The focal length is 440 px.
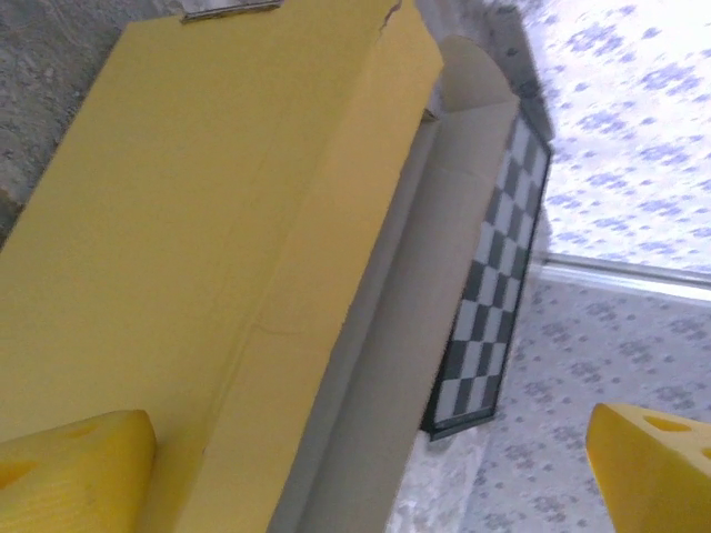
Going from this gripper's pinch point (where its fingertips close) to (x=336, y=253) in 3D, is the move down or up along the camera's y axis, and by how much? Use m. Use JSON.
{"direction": "up", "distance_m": 0.038}

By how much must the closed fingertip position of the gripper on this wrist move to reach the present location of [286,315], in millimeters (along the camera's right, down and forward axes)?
(-19, -24, 10)

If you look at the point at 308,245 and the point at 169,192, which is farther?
the point at 169,192

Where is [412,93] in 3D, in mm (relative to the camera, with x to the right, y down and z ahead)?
(15, -50, 126)

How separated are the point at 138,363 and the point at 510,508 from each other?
77.5 cm

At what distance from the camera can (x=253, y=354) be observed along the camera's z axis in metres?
0.097

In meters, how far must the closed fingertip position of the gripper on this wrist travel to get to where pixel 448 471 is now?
0.547

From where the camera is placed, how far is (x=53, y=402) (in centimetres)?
11.5

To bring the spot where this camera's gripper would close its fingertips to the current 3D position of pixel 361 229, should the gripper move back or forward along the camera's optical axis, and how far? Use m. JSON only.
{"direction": "forward", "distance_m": 0.025}

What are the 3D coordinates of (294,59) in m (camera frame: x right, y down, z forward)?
(-0.019, -0.059, 0.124)

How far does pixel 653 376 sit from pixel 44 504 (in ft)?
2.755

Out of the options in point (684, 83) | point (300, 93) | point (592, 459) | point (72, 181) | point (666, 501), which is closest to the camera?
point (666, 501)

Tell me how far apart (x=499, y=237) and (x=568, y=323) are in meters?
0.440

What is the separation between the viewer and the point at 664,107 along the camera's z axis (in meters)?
0.466

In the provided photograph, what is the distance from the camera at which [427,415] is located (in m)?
0.413

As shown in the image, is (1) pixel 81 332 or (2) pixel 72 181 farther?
(2) pixel 72 181

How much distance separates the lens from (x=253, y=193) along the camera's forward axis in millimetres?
111

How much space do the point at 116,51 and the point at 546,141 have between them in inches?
19.47

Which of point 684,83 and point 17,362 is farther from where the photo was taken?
point 684,83

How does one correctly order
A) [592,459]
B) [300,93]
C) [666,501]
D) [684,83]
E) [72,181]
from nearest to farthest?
[666,501] → [592,459] → [300,93] → [72,181] → [684,83]

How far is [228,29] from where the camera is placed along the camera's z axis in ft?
0.477

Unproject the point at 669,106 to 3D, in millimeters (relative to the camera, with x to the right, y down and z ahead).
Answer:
(331, -173, 462)

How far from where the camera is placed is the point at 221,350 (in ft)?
0.320

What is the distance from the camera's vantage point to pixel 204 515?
91mm

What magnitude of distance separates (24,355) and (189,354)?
0.215ft

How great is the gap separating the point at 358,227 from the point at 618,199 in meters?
0.643

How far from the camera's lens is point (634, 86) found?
458 mm
